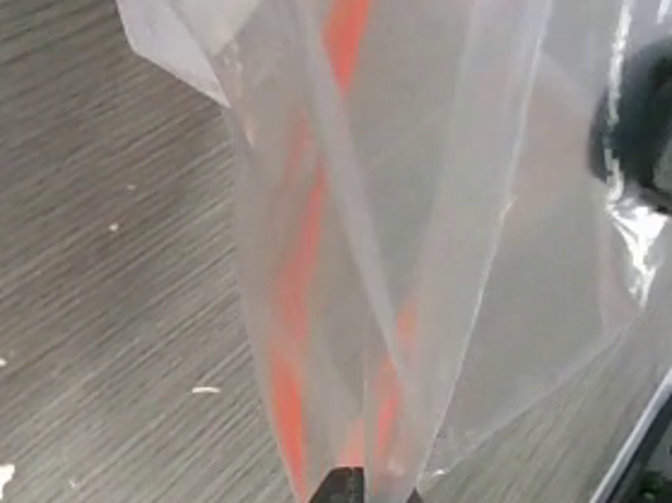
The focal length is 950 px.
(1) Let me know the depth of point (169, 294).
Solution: 0.248 m
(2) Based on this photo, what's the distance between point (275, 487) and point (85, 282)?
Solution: 0.087 m
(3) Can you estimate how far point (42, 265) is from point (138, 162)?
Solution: 0.039 m
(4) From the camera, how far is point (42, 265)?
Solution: 0.220 m
